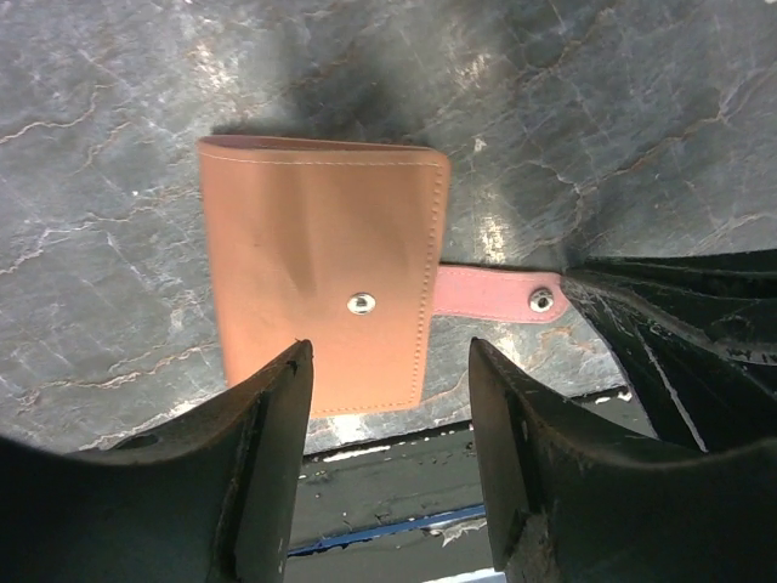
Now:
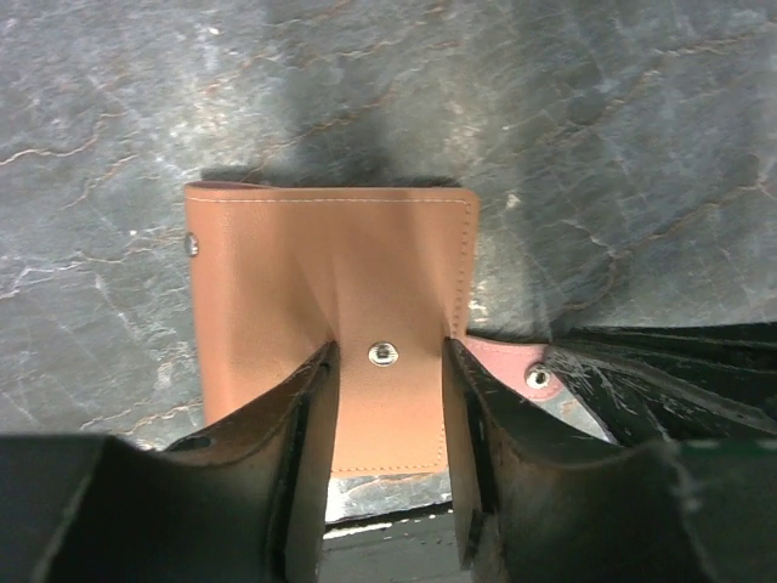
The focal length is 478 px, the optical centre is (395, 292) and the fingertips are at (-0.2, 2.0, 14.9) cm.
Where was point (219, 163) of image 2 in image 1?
[205, 125]
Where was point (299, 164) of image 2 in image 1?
[278, 122]
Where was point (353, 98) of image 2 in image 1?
[322, 56]
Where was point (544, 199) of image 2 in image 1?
[509, 142]
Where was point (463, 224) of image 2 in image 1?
[435, 185]
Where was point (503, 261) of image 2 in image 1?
[474, 203]
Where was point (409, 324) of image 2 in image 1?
[386, 276]
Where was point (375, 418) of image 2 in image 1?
[354, 362]
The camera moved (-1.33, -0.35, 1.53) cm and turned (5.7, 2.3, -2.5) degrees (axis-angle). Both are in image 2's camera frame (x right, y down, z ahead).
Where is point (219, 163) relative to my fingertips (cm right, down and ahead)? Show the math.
Match in image 1: (205, 125)
Lens distortion: small
Corrected for the turn = (205, 125) rotated by (-5.7, -2.3, 2.5) degrees = (195, 166)
Disparity in x = 195 − 219 = -24 px
Pixels from centre = 195 − 395 = -200 px
Depth = (focal length × move right − pixels from centre × move ahead) / disparity = (478 × (-1.33) − (-200) × 1.53) / (-24) = (-635.74 − (-306)) / (-24) = -329.74 / (-24) = 13.7 cm
Right of the camera = (x − centre x) × depth / focal length = (219 − 395) × 13.7 / 478 = -5.0 cm
Down from the camera = (y − centre y) × depth / focal length = (163 − 292) × 13.7 / 478 = -3.7 cm
From the fingertips = (right, down, depth) − fingertips = (-5.0, -3.7, 13.7) − (-0.2, 2.0, 14.9) = (-4.8, -5.7, -1.2) cm
Between the fingers? no
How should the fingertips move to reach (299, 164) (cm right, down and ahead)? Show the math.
Match in image 1: (278, 122)
Lens distortion: small
Corrected for the turn = (278, 122) rotated by (-5.7, -2.3, 2.5) degrees = (268, 167)
Disparity in x = 268 − 299 = -31 px
Pixels from centre = 268 − 395 = -127 px
Depth = (focal length × move right − pixels from centre × move ahead) / disparity = (478 × (-1.33) − (-127) × 1.53) / (-31) = (-635.74 − (-194.31)) / (-31) = -441.43 / (-31) = 14.2 cm
Right of the camera = (x − centre x) × depth / focal length = (299 − 395) × 14.2 / 478 = -2.9 cm
Down from the camera = (y − centre y) × depth / focal length = (164 − 292) × 14.2 / 478 = -3.8 cm
From the fingertips = (right, down, depth) − fingertips = (-2.9, -3.8, 14.2) − (-0.2, 2.0, 14.9) = (-2.7, -5.8, -0.7) cm
Between the fingers? no
